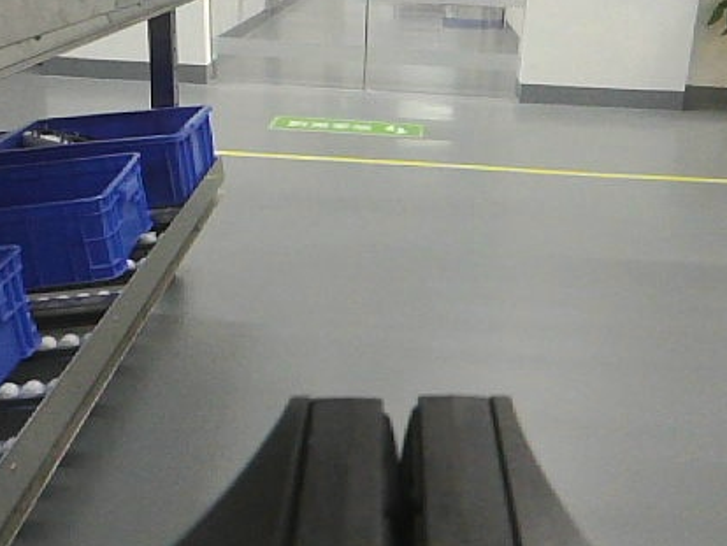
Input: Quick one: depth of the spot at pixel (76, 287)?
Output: 5.2 feet
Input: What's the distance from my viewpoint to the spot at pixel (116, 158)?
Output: 5.8 feet
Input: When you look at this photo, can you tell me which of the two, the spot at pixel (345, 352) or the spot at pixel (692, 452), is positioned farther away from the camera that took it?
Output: the spot at pixel (345, 352)
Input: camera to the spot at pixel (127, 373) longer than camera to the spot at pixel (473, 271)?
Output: no
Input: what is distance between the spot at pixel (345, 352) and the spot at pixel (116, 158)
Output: 2.3 feet
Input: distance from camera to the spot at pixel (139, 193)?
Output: 5.8 feet
